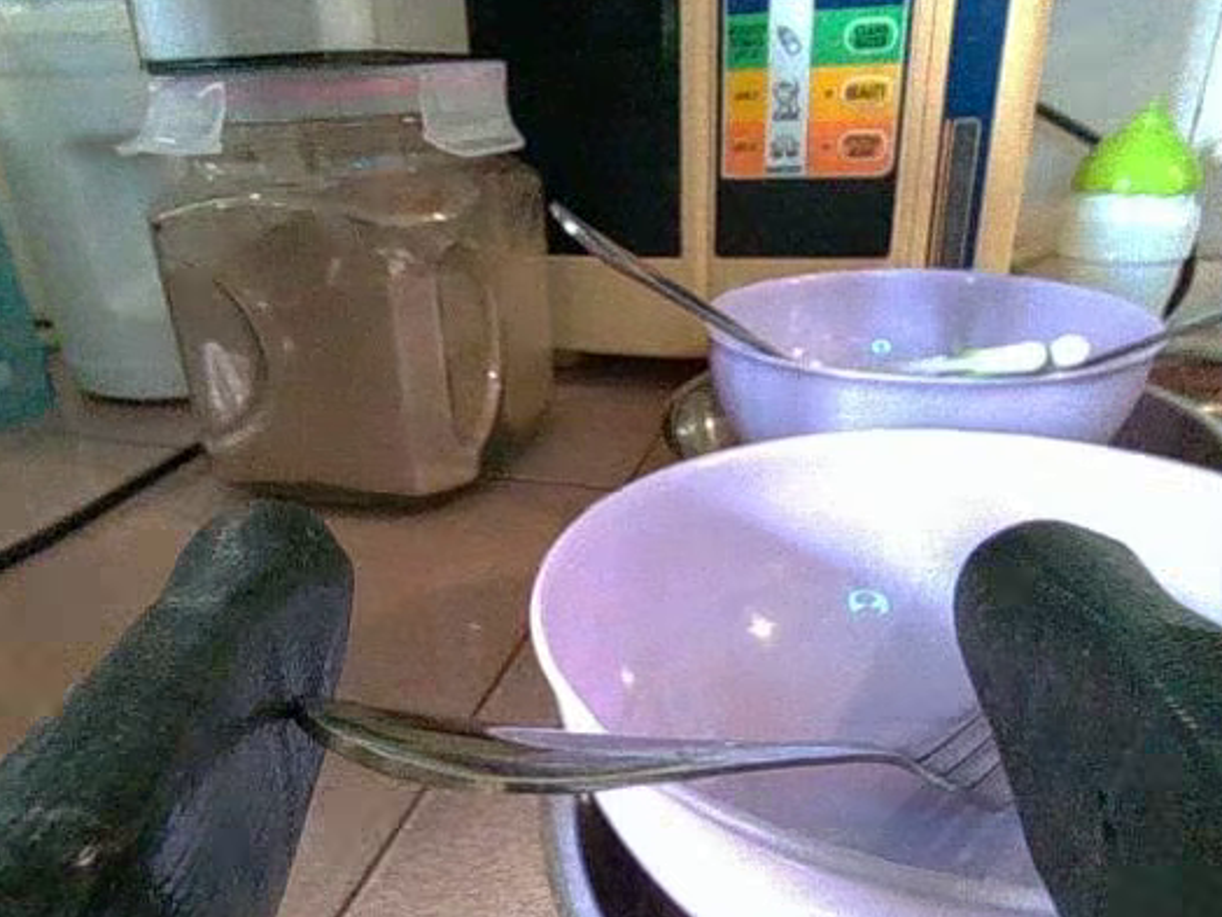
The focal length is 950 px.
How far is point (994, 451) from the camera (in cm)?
21.3
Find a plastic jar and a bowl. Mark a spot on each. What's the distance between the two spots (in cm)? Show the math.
Plastic jar: pixel (348, 255), depth ≈ 29.7 cm
Bowl: pixel (861, 320), depth ≈ 36.5 cm
Difference across the image ≈ 18.1 cm
Depth difference = 36.5 - 29.7 = 6.8 cm
Distance = sqrt(difference across the image^2 + depth difference^2) = sqrt(18.1^2 + 6.8^2) = 19.3 cm
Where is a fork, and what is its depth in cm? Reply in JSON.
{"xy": [441, 750], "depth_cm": 9.0}
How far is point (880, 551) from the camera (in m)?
0.21
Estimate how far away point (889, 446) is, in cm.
21.8
